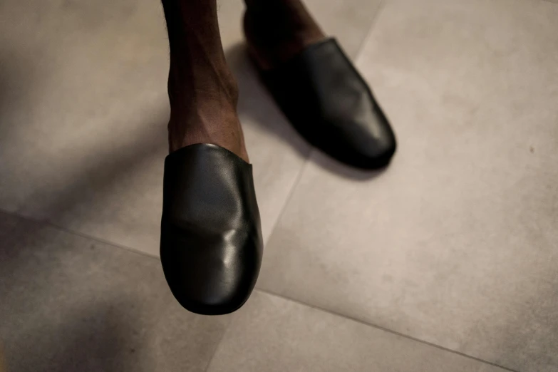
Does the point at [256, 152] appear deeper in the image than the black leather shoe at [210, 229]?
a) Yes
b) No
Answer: a
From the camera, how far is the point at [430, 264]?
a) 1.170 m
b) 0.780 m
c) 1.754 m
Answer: b
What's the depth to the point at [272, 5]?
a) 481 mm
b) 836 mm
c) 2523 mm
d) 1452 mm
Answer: b
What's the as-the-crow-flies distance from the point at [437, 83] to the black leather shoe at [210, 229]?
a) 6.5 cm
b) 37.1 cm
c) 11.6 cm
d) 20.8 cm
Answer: b
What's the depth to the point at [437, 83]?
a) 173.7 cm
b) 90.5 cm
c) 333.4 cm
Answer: b
